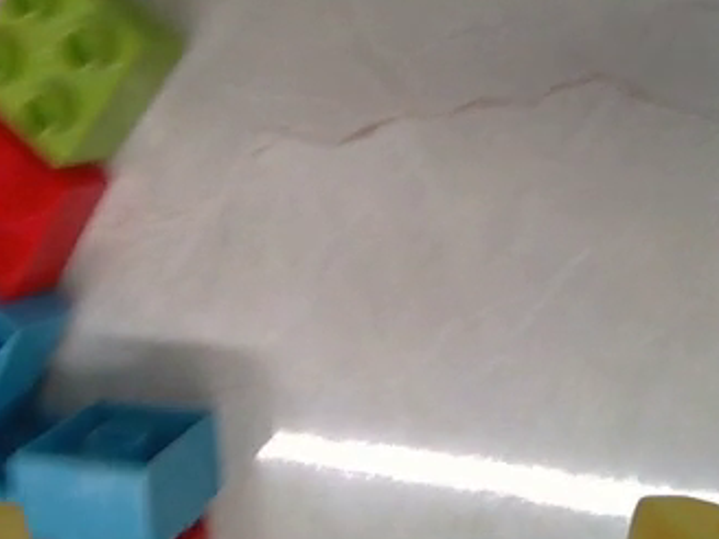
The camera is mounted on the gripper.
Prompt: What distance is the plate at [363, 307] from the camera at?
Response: I can't answer that: there isn't a plate in the photo.

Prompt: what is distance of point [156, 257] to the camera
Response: 19 cm

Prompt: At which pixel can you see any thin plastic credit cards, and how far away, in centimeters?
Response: I don't see any thin plastic credit cards in this image.

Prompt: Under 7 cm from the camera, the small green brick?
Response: no

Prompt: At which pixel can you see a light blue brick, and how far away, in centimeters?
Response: [115, 485], 17 cm

